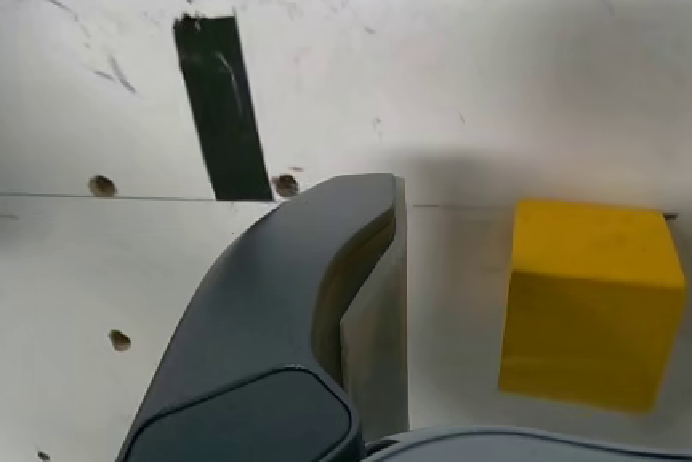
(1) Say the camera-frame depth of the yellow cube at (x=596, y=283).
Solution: 0.14 m.
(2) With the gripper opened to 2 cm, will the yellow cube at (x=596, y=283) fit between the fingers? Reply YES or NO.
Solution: NO
